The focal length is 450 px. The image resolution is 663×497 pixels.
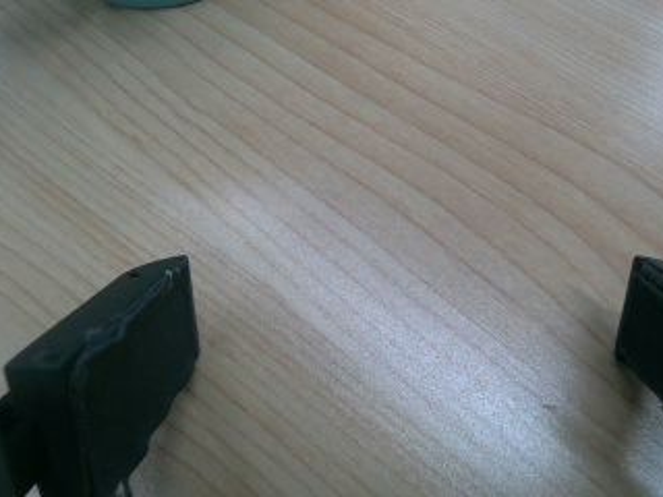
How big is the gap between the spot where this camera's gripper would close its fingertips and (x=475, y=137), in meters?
0.045

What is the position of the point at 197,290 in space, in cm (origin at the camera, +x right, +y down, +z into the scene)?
(-3.1, 1.0, 10.8)

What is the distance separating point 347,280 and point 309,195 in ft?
0.085

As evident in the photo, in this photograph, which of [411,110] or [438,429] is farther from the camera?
[411,110]

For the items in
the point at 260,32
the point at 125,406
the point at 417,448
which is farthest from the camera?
the point at 260,32

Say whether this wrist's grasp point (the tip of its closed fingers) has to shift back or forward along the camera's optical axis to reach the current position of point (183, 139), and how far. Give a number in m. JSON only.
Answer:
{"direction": "forward", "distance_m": 0.018}

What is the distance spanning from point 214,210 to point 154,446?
0.056 m

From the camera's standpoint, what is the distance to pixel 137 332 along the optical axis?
6.9 cm

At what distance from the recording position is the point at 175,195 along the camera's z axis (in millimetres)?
121

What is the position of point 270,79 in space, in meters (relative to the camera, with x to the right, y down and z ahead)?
(-0.018, -0.051, 0.138)

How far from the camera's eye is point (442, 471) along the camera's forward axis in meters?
0.086

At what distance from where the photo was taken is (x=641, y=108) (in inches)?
4.84

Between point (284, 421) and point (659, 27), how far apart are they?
16.4cm

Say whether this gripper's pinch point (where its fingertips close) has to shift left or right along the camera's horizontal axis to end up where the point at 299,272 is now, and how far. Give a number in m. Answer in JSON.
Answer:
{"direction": "left", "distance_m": 0.025}

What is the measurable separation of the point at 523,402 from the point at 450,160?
0.063m

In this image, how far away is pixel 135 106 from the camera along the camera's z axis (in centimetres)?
13.6

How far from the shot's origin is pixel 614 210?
0.357 ft

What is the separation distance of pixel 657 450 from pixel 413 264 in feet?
0.204

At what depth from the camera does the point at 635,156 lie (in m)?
0.116

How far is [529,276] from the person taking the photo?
10.3cm

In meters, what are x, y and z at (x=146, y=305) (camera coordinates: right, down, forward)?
(-0.028, 0.009, 0.071)

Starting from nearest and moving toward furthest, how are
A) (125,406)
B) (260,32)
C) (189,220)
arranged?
(125,406), (189,220), (260,32)

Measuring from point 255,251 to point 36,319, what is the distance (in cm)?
5.2

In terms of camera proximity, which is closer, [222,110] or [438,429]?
[438,429]

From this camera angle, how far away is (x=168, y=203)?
0.120 meters

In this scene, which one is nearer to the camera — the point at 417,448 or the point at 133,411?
the point at 133,411

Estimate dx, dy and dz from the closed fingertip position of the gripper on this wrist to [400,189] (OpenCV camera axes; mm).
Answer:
(1, -22, 5)
